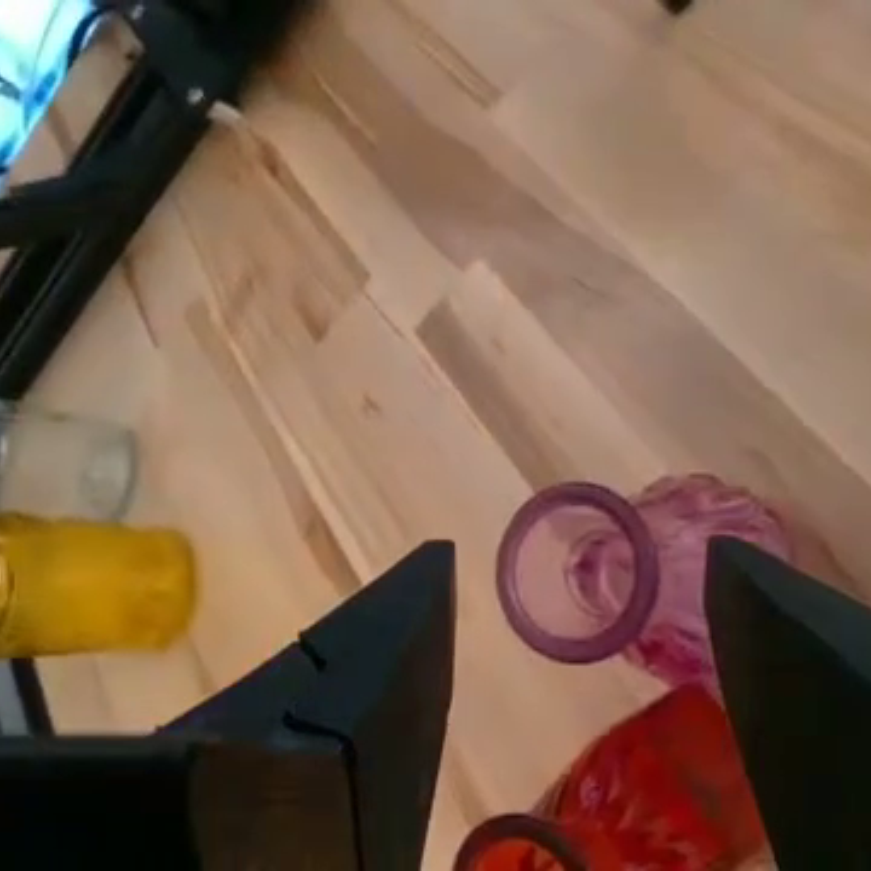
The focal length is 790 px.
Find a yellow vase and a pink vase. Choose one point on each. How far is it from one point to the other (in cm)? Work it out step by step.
Yellow vase: at (35, 589), depth ≈ 33.5 cm
Pink vase: at (603, 555), depth ≈ 16.8 cm
Offset across the image ≈ 22.8 cm
Depth offset = 33.5 - 16.8 = 16.7 cm
Straight-line distance = √(offset across the image² + depth offset²) = √(22.8² + 16.7²) = 28.3 cm
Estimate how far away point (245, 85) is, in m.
0.447
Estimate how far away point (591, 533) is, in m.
0.172
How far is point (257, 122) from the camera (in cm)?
43.6
